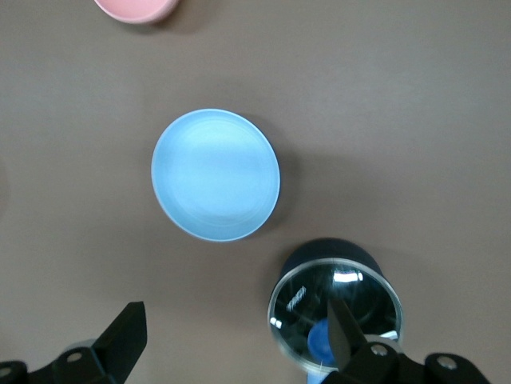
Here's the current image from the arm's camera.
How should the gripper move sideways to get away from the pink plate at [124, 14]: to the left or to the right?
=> Right
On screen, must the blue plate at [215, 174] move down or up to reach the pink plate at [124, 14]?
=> Up
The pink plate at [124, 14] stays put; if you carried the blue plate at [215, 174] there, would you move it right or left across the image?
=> Left
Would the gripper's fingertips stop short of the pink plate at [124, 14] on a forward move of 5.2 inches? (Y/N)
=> Y
